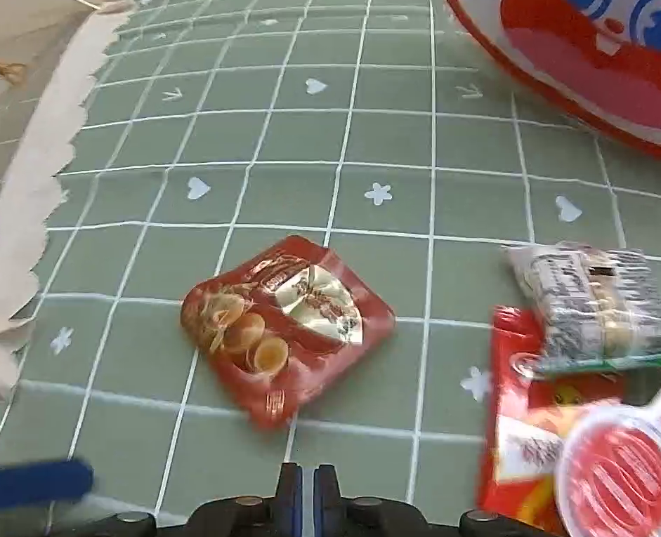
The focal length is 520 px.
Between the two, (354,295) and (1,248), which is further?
(1,248)

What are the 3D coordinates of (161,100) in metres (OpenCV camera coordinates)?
(-0.115, -0.121, 0.342)

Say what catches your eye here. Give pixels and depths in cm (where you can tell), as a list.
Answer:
- red snack packet (287, 327): 20.9 cm
- round red-lidded cup (628, 481): 15.4 cm
- big rabbit-face snack bag (628, 11): 20.9 cm
- clear packet (599, 298)
- long red packet (515, 439): 18.1 cm

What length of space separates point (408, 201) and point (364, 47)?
0.151 metres

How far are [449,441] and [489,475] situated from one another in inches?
0.89

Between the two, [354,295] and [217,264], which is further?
[217,264]

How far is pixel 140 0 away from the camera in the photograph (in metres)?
0.460

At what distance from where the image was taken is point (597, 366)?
182mm

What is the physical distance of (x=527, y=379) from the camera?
19.5 centimetres

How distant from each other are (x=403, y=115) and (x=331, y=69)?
69mm

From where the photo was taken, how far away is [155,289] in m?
0.249

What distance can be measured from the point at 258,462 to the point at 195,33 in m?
0.349

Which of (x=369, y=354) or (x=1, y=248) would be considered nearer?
(x=369, y=354)

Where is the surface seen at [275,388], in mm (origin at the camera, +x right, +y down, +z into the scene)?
(-21, 46, 198)

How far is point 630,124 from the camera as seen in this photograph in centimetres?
25.2

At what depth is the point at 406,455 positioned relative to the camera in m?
0.191

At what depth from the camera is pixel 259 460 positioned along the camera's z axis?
0.195 meters

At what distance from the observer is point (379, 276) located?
0.783 feet
